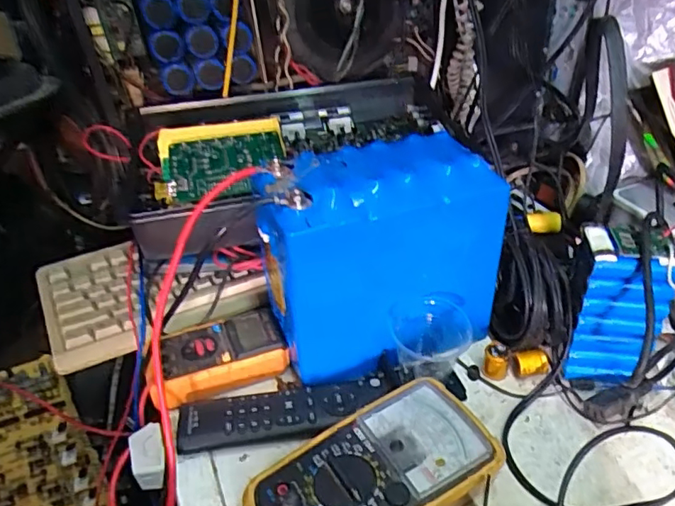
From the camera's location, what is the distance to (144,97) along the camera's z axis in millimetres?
653

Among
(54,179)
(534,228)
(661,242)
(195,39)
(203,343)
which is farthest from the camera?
(54,179)

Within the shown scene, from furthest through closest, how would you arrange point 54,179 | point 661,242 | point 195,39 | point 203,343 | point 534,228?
point 54,179 → point 195,39 → point 534,228 → point 203,343 → point 661,242

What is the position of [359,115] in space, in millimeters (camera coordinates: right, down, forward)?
(29, -171, 682)

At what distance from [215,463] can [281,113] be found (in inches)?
16.44

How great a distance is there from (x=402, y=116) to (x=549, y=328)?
310mm

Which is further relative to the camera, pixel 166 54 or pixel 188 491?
pixel 166 54

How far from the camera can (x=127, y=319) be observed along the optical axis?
51.4 cm

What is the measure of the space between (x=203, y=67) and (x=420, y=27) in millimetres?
281

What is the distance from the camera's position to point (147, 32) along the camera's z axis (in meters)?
0.632

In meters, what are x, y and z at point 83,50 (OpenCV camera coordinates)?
(-0.279, -0.224, 0.631)

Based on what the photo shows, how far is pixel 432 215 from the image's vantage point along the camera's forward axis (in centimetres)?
40.3

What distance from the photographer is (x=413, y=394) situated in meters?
0.405

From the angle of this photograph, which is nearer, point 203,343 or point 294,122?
point 203,343

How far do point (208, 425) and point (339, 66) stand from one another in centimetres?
46.1

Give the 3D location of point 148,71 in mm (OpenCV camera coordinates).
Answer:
(-230, -223, 692)

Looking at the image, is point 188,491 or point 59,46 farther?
point 59,46

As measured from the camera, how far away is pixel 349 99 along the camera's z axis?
2.207 feet

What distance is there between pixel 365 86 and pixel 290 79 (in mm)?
101

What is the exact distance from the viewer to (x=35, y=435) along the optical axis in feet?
2.020

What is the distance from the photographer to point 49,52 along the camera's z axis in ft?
2.260

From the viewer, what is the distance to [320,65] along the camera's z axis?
27.39 inches

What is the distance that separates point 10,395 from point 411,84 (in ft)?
1.842
